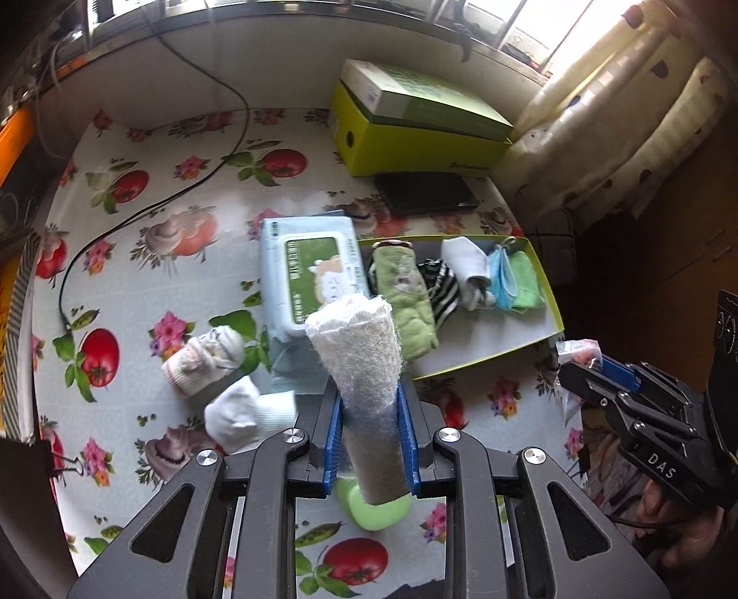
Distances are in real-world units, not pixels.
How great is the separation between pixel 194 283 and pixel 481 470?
12.15 inches

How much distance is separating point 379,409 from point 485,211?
0.43 meters

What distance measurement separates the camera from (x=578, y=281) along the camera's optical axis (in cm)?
77.2

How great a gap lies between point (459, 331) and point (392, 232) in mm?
150

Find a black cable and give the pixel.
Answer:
(152, 203)

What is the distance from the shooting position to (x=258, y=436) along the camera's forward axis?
0.660 ft

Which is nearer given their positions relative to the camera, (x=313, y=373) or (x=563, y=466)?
(x=313, y=373)

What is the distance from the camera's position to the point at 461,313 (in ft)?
1.09

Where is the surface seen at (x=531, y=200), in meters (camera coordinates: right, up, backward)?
(0.347, 0.231, -0.498)

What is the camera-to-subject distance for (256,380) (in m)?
0.25

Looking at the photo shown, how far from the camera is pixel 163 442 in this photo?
204 millimetres

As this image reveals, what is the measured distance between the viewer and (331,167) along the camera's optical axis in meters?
0.38

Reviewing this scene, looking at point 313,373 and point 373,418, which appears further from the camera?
point 313,373

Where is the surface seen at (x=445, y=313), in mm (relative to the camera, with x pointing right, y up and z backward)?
(83, -4, -294)

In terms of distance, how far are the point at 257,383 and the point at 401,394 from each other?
19.5 centimetres

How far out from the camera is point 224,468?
6.6cm

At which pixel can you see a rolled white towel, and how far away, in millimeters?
[365,369], 103 millimeters

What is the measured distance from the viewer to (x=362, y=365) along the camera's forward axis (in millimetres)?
103

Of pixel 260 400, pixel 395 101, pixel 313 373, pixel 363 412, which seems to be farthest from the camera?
pixel 395 101
